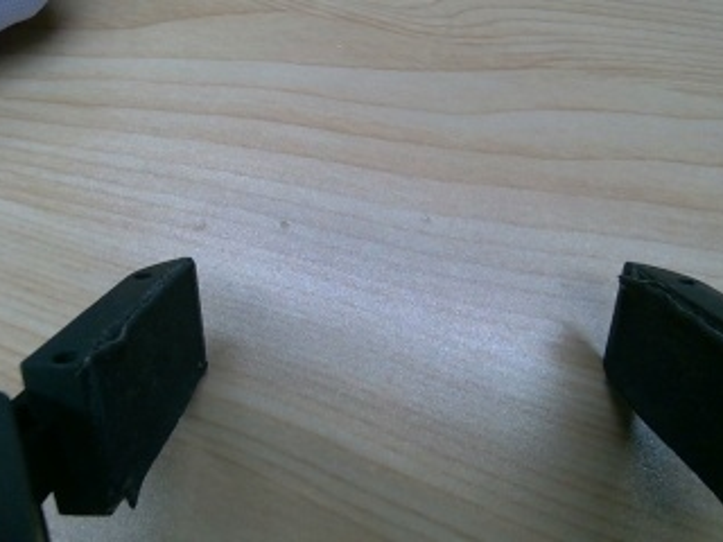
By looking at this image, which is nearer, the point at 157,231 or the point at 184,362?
the point at 184,362

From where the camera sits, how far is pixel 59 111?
131 mm

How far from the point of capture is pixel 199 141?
12.6 cm

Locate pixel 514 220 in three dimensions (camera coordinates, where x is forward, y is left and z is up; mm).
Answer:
(116, -36, 12)

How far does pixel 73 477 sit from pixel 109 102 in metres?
0.105

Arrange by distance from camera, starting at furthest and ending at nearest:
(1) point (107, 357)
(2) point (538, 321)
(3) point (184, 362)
(2) point (538, 321) → (3) point (184, 362) → (1) point (107, 357)

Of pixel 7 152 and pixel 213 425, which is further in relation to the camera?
pixel 7 152

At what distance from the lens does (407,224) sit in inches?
4.53

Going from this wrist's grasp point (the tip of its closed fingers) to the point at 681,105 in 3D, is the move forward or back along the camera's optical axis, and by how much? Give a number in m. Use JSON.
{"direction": "forward", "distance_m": 0.021}

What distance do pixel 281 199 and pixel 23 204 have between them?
0.062 meters

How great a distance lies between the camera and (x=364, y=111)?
0.429 ft

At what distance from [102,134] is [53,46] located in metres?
0.040

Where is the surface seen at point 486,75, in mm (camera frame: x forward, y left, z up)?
(137, -35, 55)

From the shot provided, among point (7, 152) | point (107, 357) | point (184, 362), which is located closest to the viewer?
point (107, 357)

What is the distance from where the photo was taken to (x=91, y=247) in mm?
112

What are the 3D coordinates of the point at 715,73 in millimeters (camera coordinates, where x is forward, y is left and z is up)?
(138, -101, 56)

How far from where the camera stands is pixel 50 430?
2.37 inches

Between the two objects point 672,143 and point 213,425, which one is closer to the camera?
point 213,425

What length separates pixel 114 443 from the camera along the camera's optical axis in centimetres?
6.3

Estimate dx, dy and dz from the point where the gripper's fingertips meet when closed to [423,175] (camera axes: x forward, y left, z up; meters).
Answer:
(0.009, -0.006, 0.030)

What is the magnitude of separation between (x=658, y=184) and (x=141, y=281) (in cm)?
11.9

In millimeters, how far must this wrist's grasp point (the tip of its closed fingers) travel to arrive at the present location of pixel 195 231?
50

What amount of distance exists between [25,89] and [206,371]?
10.0cm

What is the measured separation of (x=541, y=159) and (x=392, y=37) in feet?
0.191

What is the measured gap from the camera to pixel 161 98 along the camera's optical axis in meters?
0.133

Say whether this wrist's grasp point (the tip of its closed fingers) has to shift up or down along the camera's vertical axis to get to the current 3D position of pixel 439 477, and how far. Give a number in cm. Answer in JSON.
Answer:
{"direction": "down", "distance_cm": 3.2}

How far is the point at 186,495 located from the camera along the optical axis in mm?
89
